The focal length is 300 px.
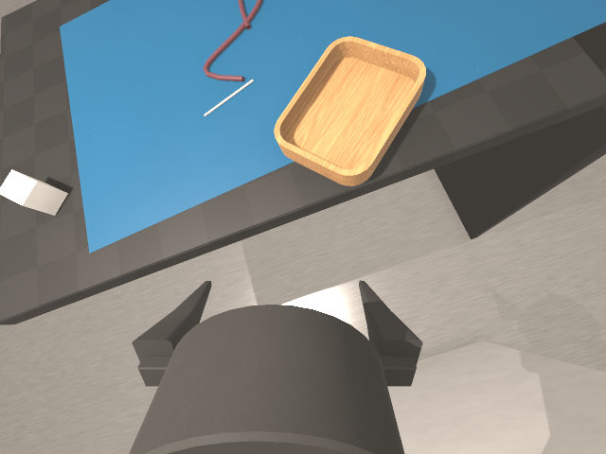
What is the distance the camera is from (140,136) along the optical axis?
0.41 metres

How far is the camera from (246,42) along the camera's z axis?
41.3 centimetres

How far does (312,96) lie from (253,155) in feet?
0.34

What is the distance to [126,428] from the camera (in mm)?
1115

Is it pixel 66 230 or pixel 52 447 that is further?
pixel 52 447

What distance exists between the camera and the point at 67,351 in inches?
49.15

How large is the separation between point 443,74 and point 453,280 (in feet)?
2.82

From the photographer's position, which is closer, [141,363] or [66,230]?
[141,363]

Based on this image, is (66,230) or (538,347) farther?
(538,347)

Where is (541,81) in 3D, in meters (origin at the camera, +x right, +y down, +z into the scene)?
(0.253, -0.154, 0.316)

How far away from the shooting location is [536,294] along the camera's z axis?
0.97 m

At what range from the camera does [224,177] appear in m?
0.36

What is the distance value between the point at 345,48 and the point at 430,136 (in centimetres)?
14.9

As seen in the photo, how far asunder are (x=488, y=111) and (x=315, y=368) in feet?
1.15

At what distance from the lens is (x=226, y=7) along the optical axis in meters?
0.44

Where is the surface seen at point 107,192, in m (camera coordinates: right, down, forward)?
(-0.257, -0.045, 0.390)

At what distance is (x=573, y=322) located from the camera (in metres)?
0.93
